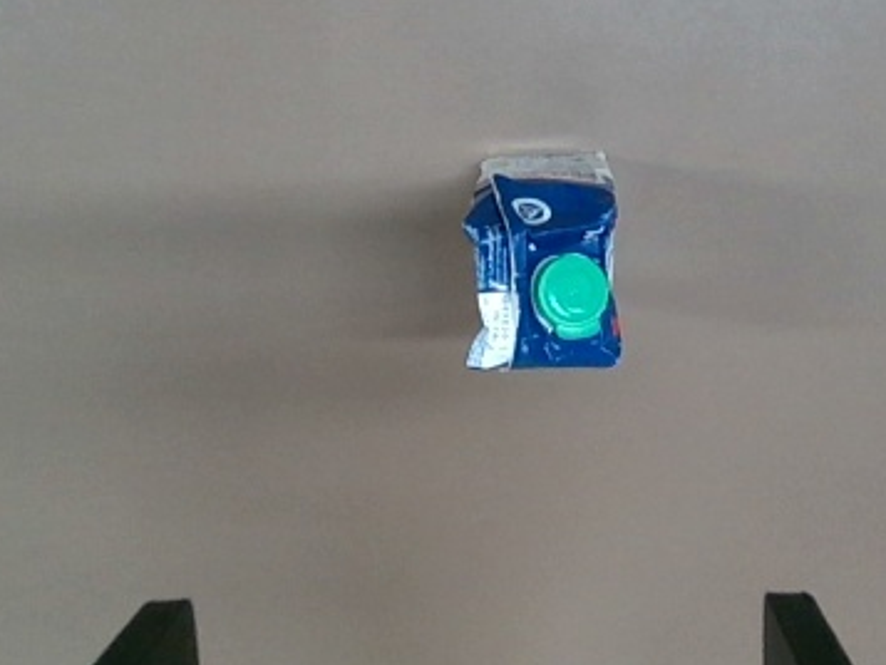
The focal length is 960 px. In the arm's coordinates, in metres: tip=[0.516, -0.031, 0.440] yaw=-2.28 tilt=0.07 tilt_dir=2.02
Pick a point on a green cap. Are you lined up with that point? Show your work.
Green cap: pixel (569, 284)
Spot straight below the gripper: (529, 300)
Gap right in the picture ≈ 0.016 m
Gap up in the picture ≈ 0.007 m
Picture right, in the arm's axes = (cos(yaw), sin(yaw)) = (cos(-2.28), sin(-2.28)) = (-0.651, -0.759)
Picture up, in the arm's axes = (-sin(yaw), cos(yaw)) = (0.759, -0.651)
Move = gap right × picture right + gap up × picture up = 0.016 × (-0.651, -0.759) + 0.007 × (0.759, -0.651) = (-0.005, -0.017) m
New position = tip + move = (0.516, -0.031) + (-0.005, -0.017) = (0.511, -0.048) m
Length of the move = √((-0.005)² + (-0.017)²) = 0.018 m
Lined up (within 0.02 m)? 0.018 < 0.02, so yes
